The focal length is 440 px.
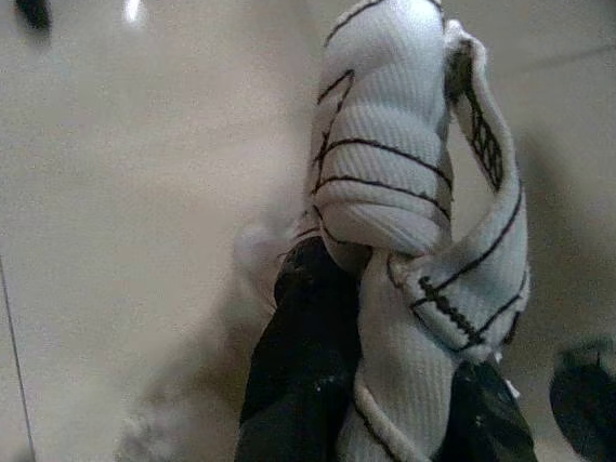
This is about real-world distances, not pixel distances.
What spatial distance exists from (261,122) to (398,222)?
64.4 cm

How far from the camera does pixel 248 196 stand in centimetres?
64.5

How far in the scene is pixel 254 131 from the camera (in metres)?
0.672

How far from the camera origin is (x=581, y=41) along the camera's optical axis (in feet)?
2.756

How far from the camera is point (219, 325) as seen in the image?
593mm

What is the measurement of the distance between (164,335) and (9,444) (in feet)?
0.691

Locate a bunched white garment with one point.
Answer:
(407, 219)

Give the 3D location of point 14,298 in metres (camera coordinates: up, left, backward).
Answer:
(-0.088, 0.383, -0.585)

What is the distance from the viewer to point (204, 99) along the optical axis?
680 millimetres

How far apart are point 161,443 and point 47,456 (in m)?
0.134

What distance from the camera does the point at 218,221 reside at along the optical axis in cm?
63.2

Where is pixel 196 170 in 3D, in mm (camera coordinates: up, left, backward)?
(88, 163, -649)

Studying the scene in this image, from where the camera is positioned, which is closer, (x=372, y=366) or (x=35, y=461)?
(x=372, y=366)

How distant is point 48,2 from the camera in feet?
2.271

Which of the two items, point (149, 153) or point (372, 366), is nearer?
point (372, 366)

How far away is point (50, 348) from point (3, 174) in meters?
0.254

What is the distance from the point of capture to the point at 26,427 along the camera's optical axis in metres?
0.546
